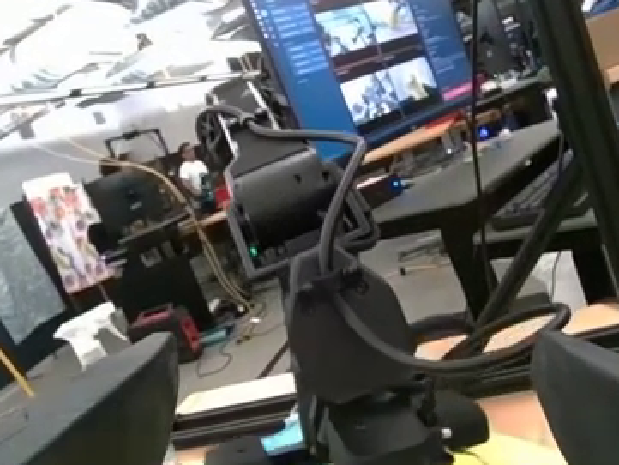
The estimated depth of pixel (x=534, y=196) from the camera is 3.3 ft.
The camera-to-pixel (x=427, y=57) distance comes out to 4.7 ft.
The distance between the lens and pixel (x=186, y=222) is 15.1 ft.
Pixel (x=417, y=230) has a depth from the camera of 3.5 ft.
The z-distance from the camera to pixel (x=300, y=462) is 1.1 ft.
